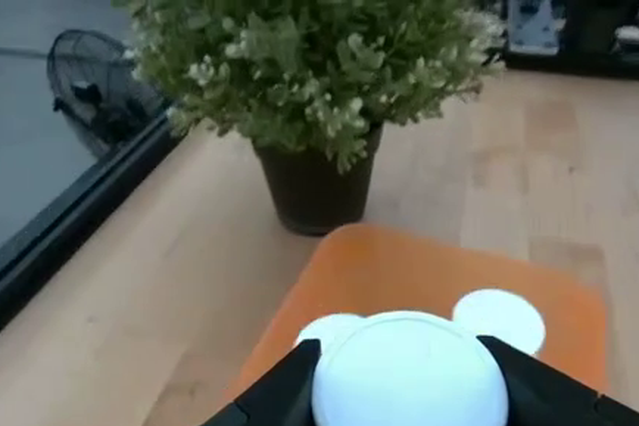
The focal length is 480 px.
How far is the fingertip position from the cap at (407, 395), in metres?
0.023 m

